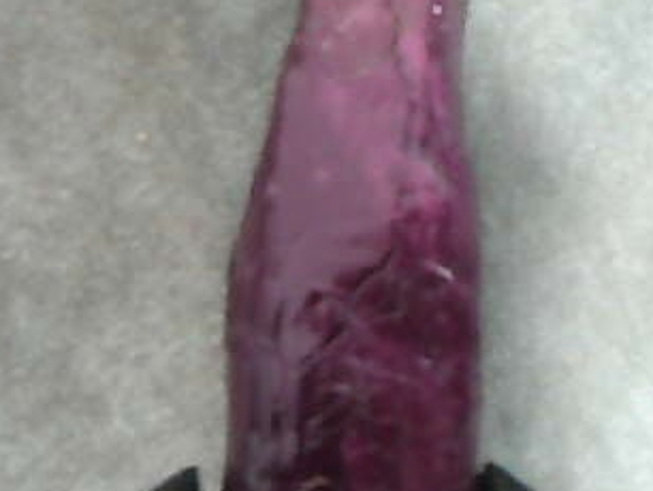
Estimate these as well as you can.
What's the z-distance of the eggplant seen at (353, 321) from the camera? Around 107 mm.
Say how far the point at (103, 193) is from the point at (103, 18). About 27 mm apart.
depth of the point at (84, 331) It's 155 mm away.
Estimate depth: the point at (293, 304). Around 109 mm.
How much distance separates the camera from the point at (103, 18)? Looks like 154 mm.
